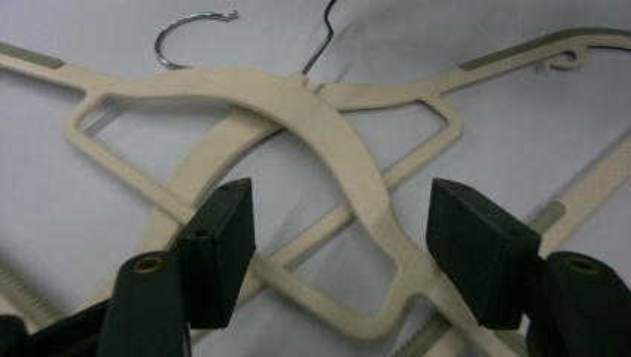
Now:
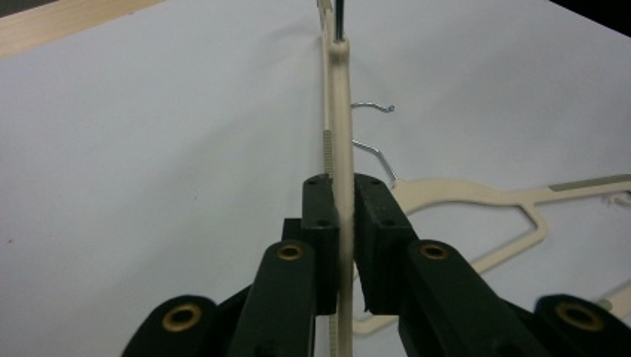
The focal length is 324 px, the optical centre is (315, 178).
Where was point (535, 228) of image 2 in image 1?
[445, 124]
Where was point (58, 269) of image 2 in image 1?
out of view
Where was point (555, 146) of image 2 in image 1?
[466, 17]
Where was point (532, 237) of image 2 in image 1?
[443, 136]
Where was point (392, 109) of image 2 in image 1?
[234, 15]
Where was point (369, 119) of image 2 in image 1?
[202, 35]
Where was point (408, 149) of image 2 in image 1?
[258, 61]
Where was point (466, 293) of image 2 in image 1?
on the gripper
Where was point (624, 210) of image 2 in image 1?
[565, 76]
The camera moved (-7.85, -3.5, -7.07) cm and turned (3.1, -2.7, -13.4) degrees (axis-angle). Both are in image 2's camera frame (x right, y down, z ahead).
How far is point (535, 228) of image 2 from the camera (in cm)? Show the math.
Same point in image 1: (445, 124)
Lens distortion: small
Without the rotation = (445, 124) rotated by (-3.1, 2.7, 13.4) degrees = (469, 175)
Shift in x = 469 - 535 = -66 px
Pixels from centre = 469 - 315 = 154 px
Depth = (focal length * move right - pixels from centre * move ahead) / shift = (324 * (-7.85) - 154 * (-7.07)) / (-66) = (-2543.4 - (-1088.78)) / (-66) = -1454.62 / (-66) = 22.0 cm
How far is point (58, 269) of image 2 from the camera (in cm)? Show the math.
Same point in image 1: out of view, so can't triangulate
Depth by eye: about 17.8 cm
